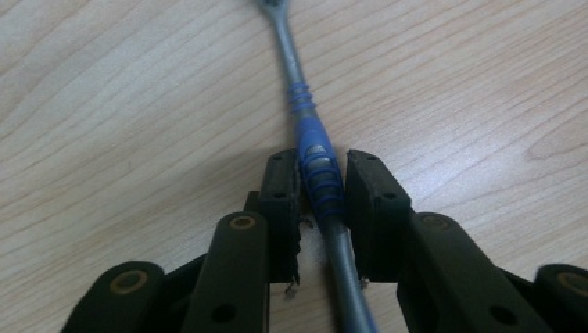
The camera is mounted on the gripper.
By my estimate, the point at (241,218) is 0.072 meters from the camera.
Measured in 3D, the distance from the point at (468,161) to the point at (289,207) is 0.080 meters.
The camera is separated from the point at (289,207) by 0.071 meters.
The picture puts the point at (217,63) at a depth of 0.105 meters.
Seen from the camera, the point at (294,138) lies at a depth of 0.103 meters.
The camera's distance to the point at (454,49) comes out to 0.110 meters.
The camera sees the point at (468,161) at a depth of 0.113 meters.
